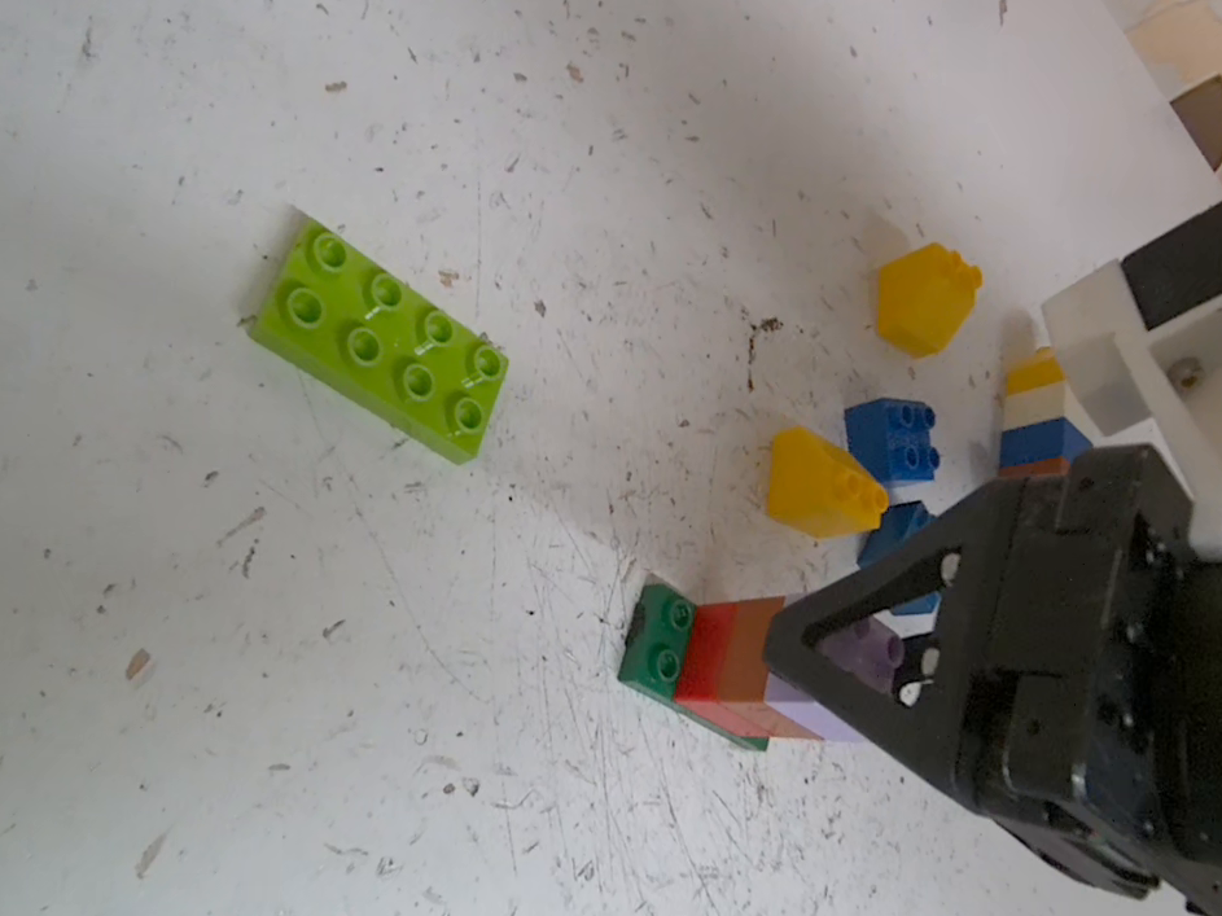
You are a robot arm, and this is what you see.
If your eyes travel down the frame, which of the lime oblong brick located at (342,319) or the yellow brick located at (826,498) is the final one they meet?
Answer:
The yellow brick
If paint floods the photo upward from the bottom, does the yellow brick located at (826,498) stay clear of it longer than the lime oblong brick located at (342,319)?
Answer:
No
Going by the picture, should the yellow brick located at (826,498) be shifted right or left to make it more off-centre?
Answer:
Right
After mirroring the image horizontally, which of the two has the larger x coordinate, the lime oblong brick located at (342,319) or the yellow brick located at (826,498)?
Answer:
The lime oblong brick
